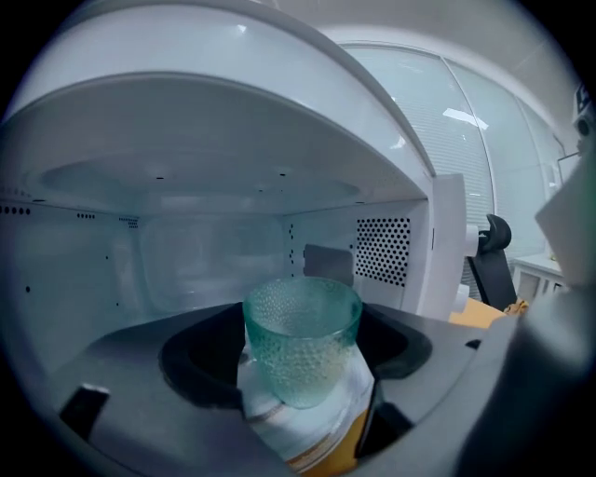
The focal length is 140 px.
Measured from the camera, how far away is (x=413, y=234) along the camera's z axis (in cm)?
10.0

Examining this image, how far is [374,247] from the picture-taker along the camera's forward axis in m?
0.14

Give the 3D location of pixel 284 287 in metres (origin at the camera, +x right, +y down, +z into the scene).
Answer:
(-0.012, 0.040, 0.109)

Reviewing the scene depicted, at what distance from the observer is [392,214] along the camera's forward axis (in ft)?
0.39

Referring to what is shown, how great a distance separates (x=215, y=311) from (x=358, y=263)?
14.5 cm

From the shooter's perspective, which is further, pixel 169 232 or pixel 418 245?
pixel 169 232

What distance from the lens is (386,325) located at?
0.06 meters

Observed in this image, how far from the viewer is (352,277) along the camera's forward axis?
0.16 meters

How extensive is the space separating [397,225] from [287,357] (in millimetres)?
133

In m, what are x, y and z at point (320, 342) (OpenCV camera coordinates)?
(0.011, 0.053, 0.062)

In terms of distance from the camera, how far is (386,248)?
124 mm

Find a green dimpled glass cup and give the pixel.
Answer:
(303, 334)

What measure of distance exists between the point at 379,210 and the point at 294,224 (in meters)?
0.17

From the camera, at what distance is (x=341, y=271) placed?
176mm

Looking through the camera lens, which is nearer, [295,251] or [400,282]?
[400,282]

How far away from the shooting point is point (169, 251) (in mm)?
197

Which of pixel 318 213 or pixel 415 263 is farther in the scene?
pixel 318 213

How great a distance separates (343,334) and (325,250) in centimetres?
14.0
